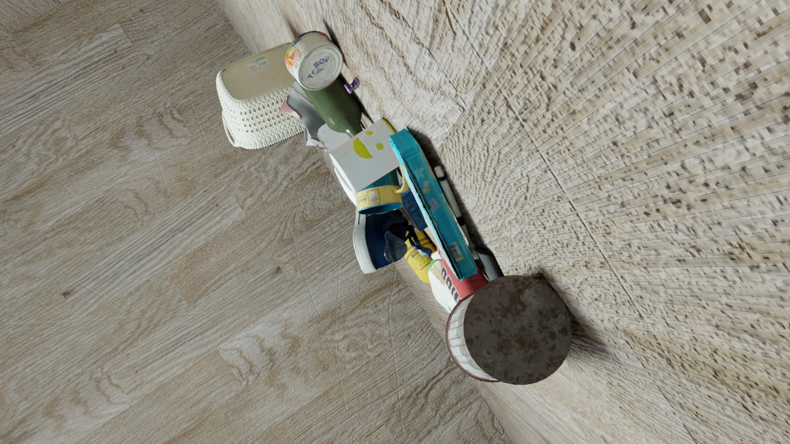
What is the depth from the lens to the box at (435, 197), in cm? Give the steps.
Opposite edges: (398, 132), (467, 277)
Actual size parallel to the image plane ≈ 23.5 cm
Size in pixels = √((467 - 398)² + (277 - 132)²) = 161 px
Focal length ≈ 570 px
Distance = focal length × actual size / size in pixels = 570 × 23.5 / 161 = 83.2 cm
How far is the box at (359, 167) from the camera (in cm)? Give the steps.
Opposite edges: (321, 126), (356, 206)
Actual size parallel to the image plane ≈ 17.1 cm
Size in pixels = √((356 - 321)² + (206 - 126)²) = 87 px
Distance = focal length × actual size / size in pixels = 570 × 17.1 / 87 = 112.0 cm
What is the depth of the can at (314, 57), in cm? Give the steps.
Opposite edges: (293, 41), (334, 81)
Actual size parallel to the image plane ≈ 9.2 cm
Size in pixels = √((334 - 293)² + (81 - 41)²) = 57 px
Distance = focal length × actual size / size in pixels = 570 × 9.2 / 57 = 92.0 cm
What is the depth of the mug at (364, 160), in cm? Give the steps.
Opposite edges: (336, 168), (395, 131)
Actual size parallel to the image plane ≈ 11.4 cm
Size in pixels = √((395 - 336)² + (168 - 131)²) = 70 px
Distance = focal length × actual size / size in pixels = 570 × 11.4 / 70 = 92.8 cm
